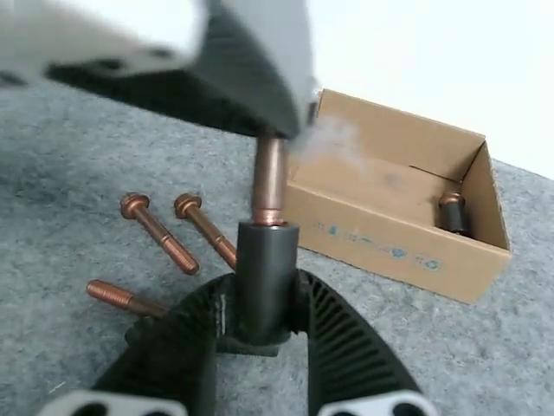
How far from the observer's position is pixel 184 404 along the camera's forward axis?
76 millimetres

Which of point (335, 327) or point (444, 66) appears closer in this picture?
point (335, 327)

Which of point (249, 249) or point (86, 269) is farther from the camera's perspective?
point (86, 269)

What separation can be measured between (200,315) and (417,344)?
0.175 metres

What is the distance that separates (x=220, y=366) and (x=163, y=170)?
172 millimetres

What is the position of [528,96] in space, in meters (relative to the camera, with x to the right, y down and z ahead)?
(0.238, -0.110, 0.386)

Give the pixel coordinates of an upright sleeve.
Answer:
(265, 260)

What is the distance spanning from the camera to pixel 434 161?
367mm

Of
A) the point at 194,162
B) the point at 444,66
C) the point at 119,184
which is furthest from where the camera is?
the point at 444,66

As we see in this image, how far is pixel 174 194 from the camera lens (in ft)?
0.978

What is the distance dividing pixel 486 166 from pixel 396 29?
178 millimetres

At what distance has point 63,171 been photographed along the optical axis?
11.68 inches

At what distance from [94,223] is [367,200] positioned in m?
0.209

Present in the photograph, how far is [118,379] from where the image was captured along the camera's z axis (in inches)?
3.05

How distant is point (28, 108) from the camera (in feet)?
1.144

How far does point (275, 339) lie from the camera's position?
121mm

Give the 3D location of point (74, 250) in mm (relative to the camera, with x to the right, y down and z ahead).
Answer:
(-134, 26, 246)

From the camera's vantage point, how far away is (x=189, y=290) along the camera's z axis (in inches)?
9.35
